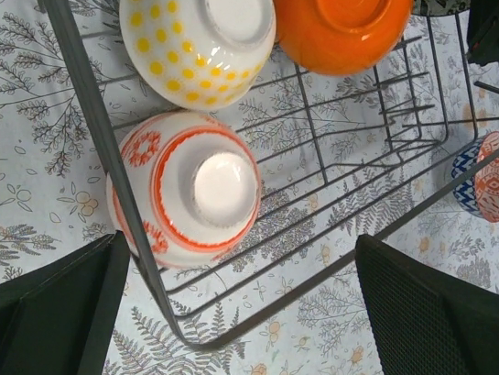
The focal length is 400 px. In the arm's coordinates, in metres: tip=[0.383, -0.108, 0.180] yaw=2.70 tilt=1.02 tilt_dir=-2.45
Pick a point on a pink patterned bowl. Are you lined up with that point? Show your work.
Pink patterned bowl: pixel (189, 163)
Spot straight below the gripper: (138, 220)
Gap right in the image ≈ 0.025 m
Gap up in the image ≈ 0.035 m
Image right, in the arm's axes = (cos(yaw), sin(yaw)) = (cos(2.70), sin(2.70)) = (-0.904, 0.427)
Image up, in the arm's axes = (-sin(yaw), cos(yaw)) = (-0.427, -0.904)
Move = gap right * image right + gap up * image up = 0.025 * (-0.904, 0.427) + 0.035 * (-0.427, -0.904) = (-0.038, -0.021) m
Target = tip + move = (0.383, -0.108) + (-0.038, -0.021) = (0.345, -0.129) m
Distance to move = sqrt((-0.038)^2 + (-0.021)^2) = 0.043 m
Lined up (within 0.02 m)? 0.043 >= 0.02, so no
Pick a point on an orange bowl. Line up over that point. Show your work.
Orange bowl: pixel (343, 3)
Spot straight below the gripper: (138, 220)
Gap right in the image ≈ 0.137 m
Gap up in the image ≈ 0.155 m
Image right, in the arm's axes = (cos(yaw), sin(yaw)) = (cos(2.70), sin(2.70)) = (-0.904, 0.427)
Image up, in the arm's axes = (-sin(yaw), cos(yaw)) = (-0.427, -0.904)
Move = gap right * image right + gap up * image up = 0.137 * (-0.904, 0.427) + 0.155 * (-0.427, -0.904) = (-0.190, -0.082) m
Target = tip + move = (0.383, -0.108) + (-0.190, -0.082) = (0.193, -0.190) m
Distance to move = sqrt((-0.190)^2 + (-0.082)^2) = 0.207 m
Lined up to begin with (within 0.02 m)? 0.207 >= 0.02, so no
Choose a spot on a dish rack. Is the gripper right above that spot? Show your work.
Dish rack: pixel (330, 184)
Spot straight below the gripper: (138, 220)
Gap right in the image ≈ 0.226 m
Gap up in the image ≈ 0.026 m
Image right, in the arm's axes = (cos(yaw), sin(yaw)) = (cos(2.70), sin(2.70)) = (-0.904, 0.427)
Image up, in the arm's axes = (-sin(yaw), cos(yaw)) = (-0.427, -0.904)
Move = gap right * image right + gap up * image up = 0.226 * (-0.904, 0.427) + 0.026 * (-0.427, -0.904) = (-0.215, 0.073) m
Target = tip + move = (0.383, -0.108) + (-0.215, 0.073) = (0.168, -0.035) m
Distance to move = sqrt((-0.215)^2 + 0.073^2) = 0.227 m
Lined up (within 0.02 m)? 0.227 >= 0.02, so no
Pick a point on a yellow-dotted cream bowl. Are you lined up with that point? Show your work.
Yellow-dotted cream bowl: pixel (198, 10)
Spot straight below the gripper: (138, 220)
Gap right in the image ≈ 0.031 m
Gap up in the image ≈ 0.130 m
Image right, in the arm's axes = (cos(yaw), sin(yaw)) = (cos(2.70), sin(2.70)) = (-0.904, 0.427)
Image up, in the arm's axes = (-sin(yaw), cos(yaw)) = (-0.427, -0.904)
Move = gap right * image right + gap up * image up = 0.031 * (-0.904, 0.427) + 0.130 * (-0.427, -0.904) = (-0.084, -0.104) m
Target = tip + move = (0.383, -0.108) + (-0.084, -0.104) = (0.299, -0.212) m
Distance to move = sqrt((-0.084)^2 + (-0.104)^2) = 0.134 m
Lined up (within 0.02 m)? 0.134 >= 0.02, so no
